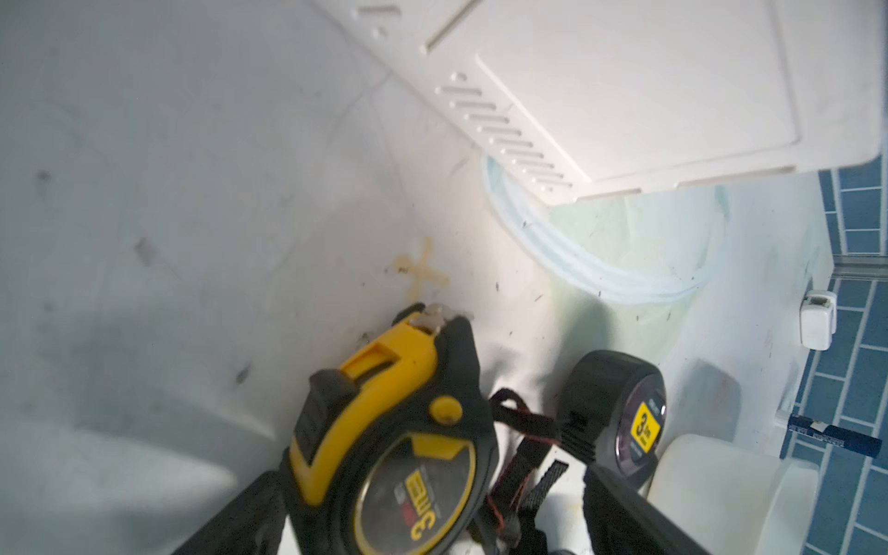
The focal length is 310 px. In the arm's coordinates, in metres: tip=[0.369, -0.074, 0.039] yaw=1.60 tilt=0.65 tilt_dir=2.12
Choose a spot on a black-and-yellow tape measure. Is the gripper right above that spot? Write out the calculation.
Black-and-yellow tape measure: at (409, 432)
Going straight down, the gripper lands at: (434, 473)
Offset right in the picture ≈ -0.014 m
Offset up in the picture ≈ 0.023 m
Picture right, in the arm's axes = (cos(yaw), sin(yaw)) = (cos(1.60), sin(1.60)) = (-0.029, 1.000)
Picture up, in the arm's axes = (-sin(yaw), cos(yaw)) = (-1.000, -0.029)
Move = offset right × picture right + offset up × picture up = -0.014 × (-0.029, 1.000) + 0.023 × (-1.000, -0.029) = (-0.023, -0.015) m
Goal = tip + move = (0.369, -0.074) + (-0.023, -0.015) = (0.346, -0.089) m
Length of the move = √((-0.023)² + (-0.015)²) = 0.027 m
Lined up (within 0.02 m)? 0.027 ≥ 0.02, so no
